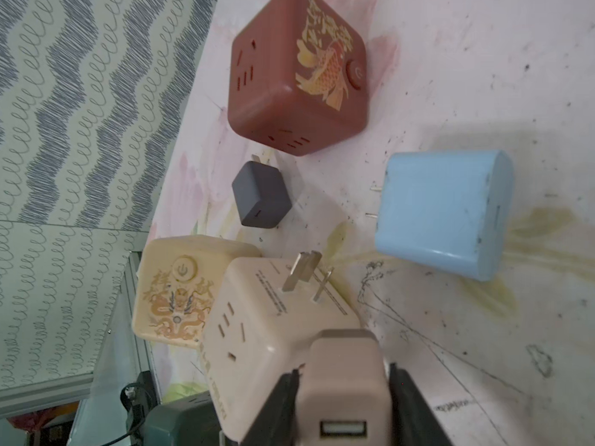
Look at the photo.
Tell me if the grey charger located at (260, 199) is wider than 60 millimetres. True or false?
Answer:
False
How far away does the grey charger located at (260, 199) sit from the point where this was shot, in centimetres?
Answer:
18.7
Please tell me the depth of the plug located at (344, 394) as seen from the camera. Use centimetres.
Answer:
8.0
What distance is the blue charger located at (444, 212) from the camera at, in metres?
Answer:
0.101
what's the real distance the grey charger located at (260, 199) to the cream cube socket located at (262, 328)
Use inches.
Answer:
3.6
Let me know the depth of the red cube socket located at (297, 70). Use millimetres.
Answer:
126
